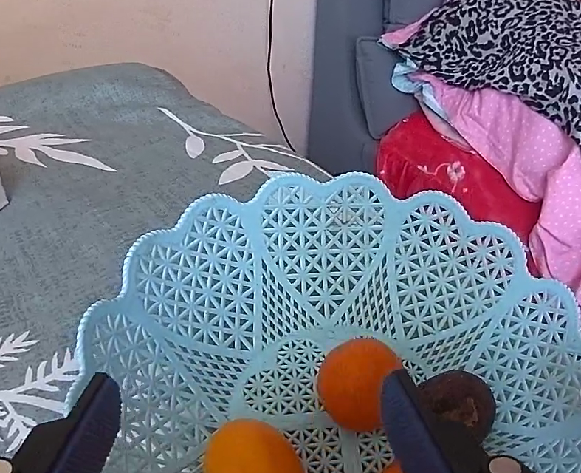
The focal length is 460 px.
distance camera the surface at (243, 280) Along the camera's viewing axis, the surface at (243, 280) is 22.3cm out.
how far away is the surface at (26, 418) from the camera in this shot From the lens, the surface at (26, 418) is about 17.3cm away.
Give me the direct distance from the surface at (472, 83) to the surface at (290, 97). Measured point to point, the surface at (472, 83) and the surface at (290, 97) are 61.6cm apart.
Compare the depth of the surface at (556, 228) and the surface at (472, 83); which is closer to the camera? Looking at the surface at (556, 228) and the surface at (472, 83), what sits nearer the lens is the surface at (556, 228).
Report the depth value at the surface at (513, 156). The depth of the surface at (513, 156) is 110.8cm.
